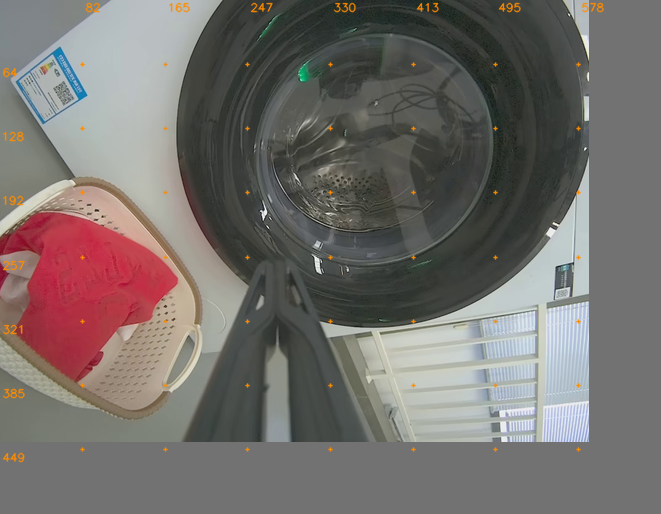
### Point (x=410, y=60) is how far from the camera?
About 32.4 cm

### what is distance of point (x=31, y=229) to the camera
About 33.1 cm

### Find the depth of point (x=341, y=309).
About 44.2 cm

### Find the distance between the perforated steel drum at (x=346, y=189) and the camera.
About 42.2 cm

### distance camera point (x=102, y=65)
About 35.8 cm

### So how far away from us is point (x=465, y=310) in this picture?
About 46.6 cm

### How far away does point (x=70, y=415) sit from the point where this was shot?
About 37.5 cm

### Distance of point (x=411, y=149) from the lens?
About 38.0 cm

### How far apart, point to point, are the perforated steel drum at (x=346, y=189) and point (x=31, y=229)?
About 39.2 cm

